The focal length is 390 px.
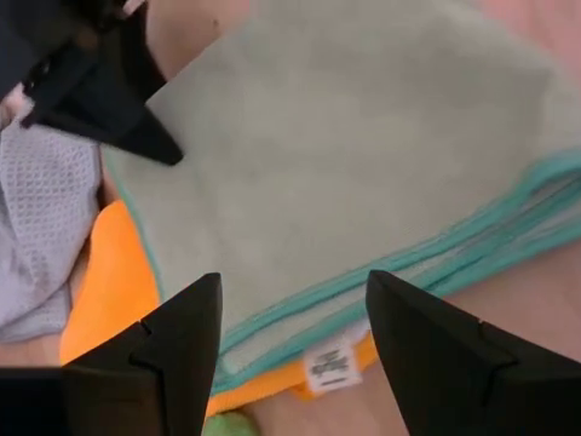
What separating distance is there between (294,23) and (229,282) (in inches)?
5.99

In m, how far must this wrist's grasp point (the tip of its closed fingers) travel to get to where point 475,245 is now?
0.097

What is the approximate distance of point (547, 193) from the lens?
158 mm

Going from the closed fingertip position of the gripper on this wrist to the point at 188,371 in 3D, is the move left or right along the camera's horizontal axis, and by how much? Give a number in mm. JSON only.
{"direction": "left", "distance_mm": 19}

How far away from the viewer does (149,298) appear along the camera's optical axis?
247 mm

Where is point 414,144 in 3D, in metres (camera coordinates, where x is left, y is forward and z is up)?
(-0.057, 0.187, 0.034)

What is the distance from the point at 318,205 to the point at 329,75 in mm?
69

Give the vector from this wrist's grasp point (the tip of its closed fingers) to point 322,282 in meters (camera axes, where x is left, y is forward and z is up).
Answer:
(-0.015, 0.091, -0.014)

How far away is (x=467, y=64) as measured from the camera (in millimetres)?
180

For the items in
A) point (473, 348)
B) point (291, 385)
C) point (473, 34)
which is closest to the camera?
point (473, 348)

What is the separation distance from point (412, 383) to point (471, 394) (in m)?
0.020

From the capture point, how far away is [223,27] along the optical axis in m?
0.249

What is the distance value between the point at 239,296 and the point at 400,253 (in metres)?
0.090

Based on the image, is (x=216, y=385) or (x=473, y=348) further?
(x=216, y=385)

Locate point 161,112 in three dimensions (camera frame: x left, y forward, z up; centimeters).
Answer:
(8.6, 25.4, 7.0)

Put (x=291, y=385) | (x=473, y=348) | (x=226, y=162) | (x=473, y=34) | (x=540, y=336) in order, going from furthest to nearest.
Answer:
(x=226, y=162) → (x=291, y=385) → (x=473, y=34) → (x=540, y=336) → (x=473, y=348)

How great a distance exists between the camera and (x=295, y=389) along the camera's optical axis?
20.4cm

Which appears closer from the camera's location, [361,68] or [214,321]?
[214,321]

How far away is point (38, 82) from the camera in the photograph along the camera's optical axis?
0.439 ft

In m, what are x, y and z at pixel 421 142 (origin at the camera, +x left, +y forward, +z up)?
(-0.060, 0.186, 0.035)

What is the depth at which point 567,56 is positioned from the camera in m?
0.163

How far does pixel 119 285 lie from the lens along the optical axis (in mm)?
255

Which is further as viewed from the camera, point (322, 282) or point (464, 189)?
point (322, 282)

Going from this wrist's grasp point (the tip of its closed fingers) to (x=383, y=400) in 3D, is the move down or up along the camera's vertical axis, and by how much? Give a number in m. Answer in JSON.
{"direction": "down", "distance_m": 0.065}

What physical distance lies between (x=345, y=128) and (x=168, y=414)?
0.554 ft

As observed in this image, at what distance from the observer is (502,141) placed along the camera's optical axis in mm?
171

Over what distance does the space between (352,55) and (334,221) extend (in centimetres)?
8.6
